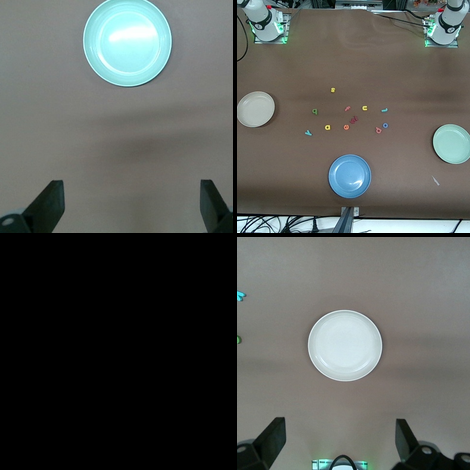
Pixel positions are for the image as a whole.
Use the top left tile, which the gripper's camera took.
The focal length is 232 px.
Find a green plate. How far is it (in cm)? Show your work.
Position in the image: (128, 41)
Edge pixels: (82, 41), (171, 41)
Apparent size = 171 − 82 = 89 px
True size ≈ 19.9 cm
Distance = focal length × true size ÷ apparent size = 232 × 19.9 ÷ 89 = 51.9 cm
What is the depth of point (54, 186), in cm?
13.7
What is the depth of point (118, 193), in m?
0.60
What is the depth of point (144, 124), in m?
0.57
